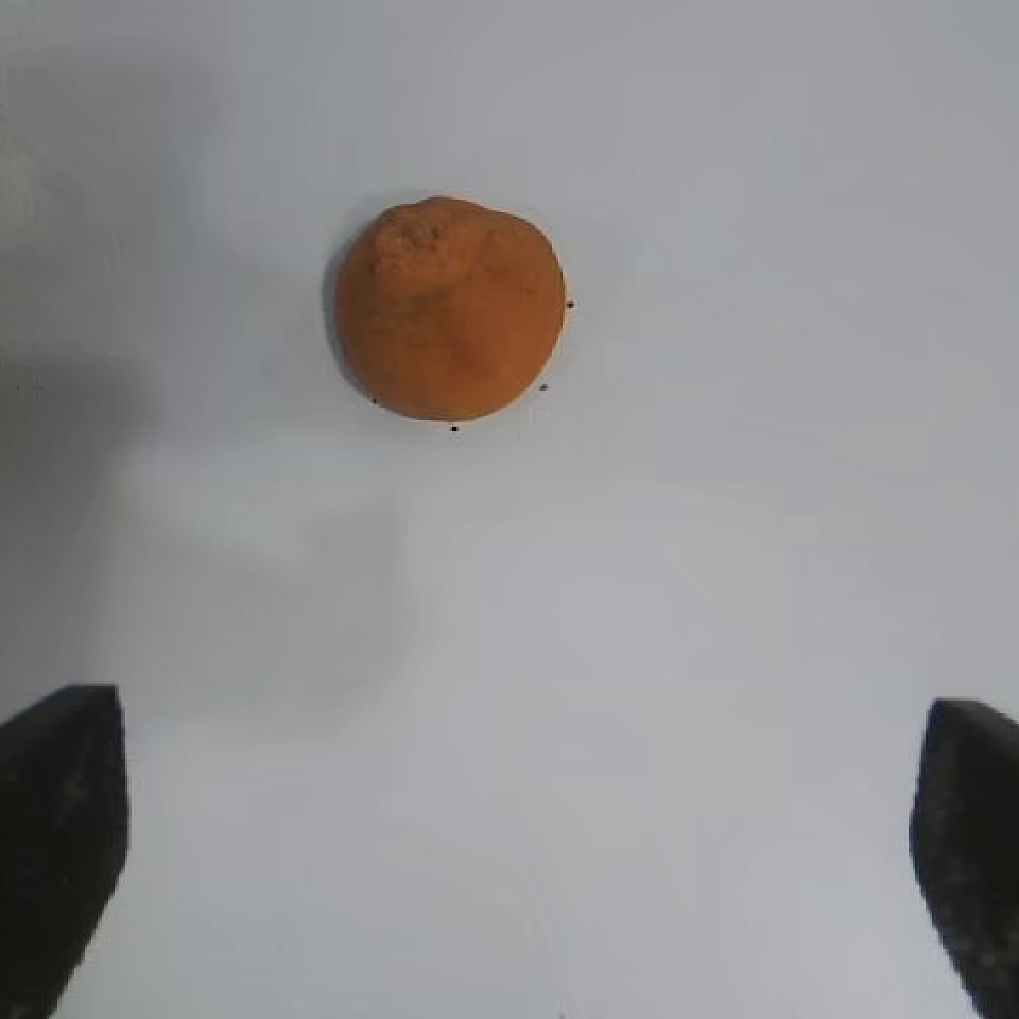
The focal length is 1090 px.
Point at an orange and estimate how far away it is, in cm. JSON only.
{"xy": [448, 311], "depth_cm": 37.9}
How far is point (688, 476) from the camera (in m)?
0.419
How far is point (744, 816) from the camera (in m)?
0.392
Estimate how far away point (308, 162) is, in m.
0.455
